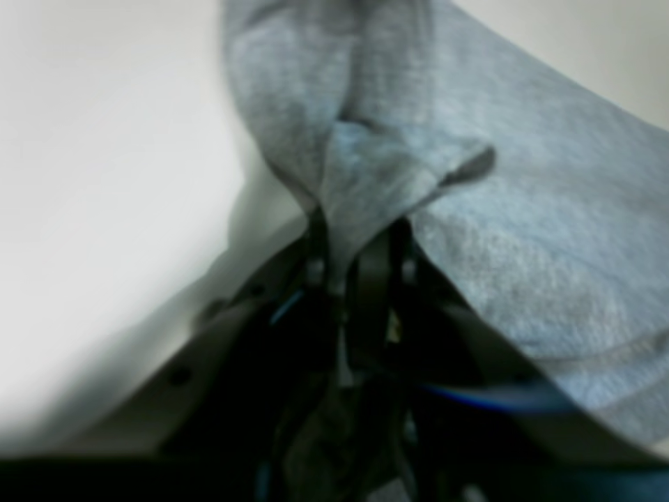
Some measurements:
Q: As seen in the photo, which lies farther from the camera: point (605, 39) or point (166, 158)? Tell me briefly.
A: Point (605, 39), it's more distant.
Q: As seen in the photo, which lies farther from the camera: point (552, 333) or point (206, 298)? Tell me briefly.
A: Point (552, 333), it's more distant.
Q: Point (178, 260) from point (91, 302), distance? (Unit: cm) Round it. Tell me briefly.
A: Somewhere around 3 centimeters.
